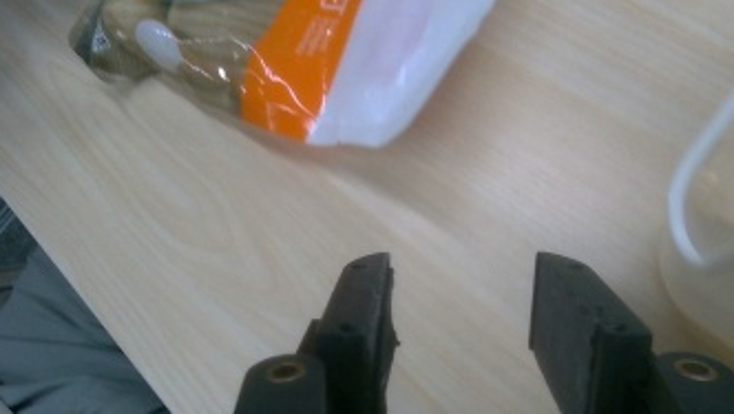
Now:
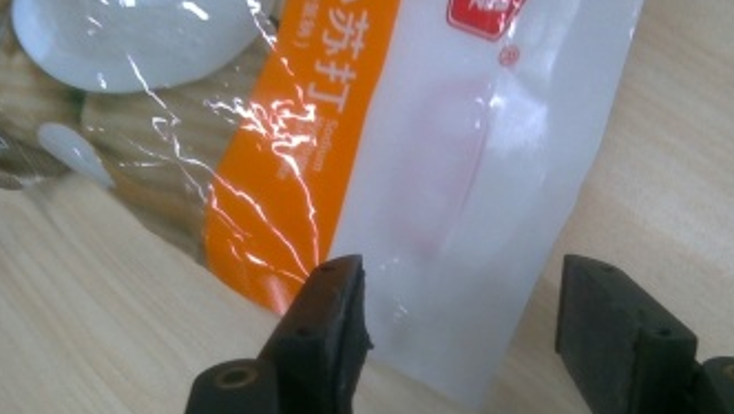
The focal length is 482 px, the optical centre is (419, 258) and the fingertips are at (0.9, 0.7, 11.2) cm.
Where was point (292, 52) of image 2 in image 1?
out of view
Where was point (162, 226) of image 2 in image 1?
[210, 92]
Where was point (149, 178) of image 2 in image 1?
[209, 51]
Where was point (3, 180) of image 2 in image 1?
[100, 74]
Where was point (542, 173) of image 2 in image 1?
[464, 14]
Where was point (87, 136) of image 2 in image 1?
[170, 26]
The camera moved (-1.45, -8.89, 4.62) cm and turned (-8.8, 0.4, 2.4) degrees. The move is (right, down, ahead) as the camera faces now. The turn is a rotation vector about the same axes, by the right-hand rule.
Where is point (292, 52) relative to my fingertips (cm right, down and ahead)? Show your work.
In image 1: out of view, so can't triangulate
Depth: about 13.1 cm
Right of the camera = (x - centre x) * depth / focal length = (292 - 419) * 13.1 / 482 = -3.5 cm
Down from the camera = (y - centre y) * depth / focal length = (52 - 258) * 13.1 / 482 = -5.6 cm
Offset = (right, down, depth) - fingertips = (-3.5, -5.6, 13.1) - (0.9, 0.7, 11.2) = (-4.4, -6.3, 1.9) cm
Is that point where the fingertips would close? no
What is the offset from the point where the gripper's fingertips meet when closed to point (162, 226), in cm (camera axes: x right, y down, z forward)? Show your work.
In image 1: (210, 92)
Lens distortion: small
Corrected for the turn = (210, 92) rotated by (8.8, -0.4, -2.4) degrees = (183, 13)
Disparity in y = 13 - 226 = -213 px
Pixels from centre = 13 - 258 = -245 px
Depth = (focal length * move down - pixels from centre * move ahead) / disparity = (482 * (-8.89) - (-245) * 4.62) / (-213) = (-4284.98 - (-1131.9)) / (-213) = -3153.08 / (-213) = 14.8 cm
Right of the camera = (x - centre x) * depth / focal length = (162 - 419) * 14.8 / 482 = -7.9 cm
Down from the camera = (y - centre y) * depth / focal length = (226 - 258) * 14.8 / 482 = -1.0 cm
Offset = (right, down, depth) - fingertips = (-7.9, -1.0, 14.8) - (0.9, 0.7, 11.2) = (-8.8, -1.7, 3.6) cm
Is that point where the fingertips would close? no
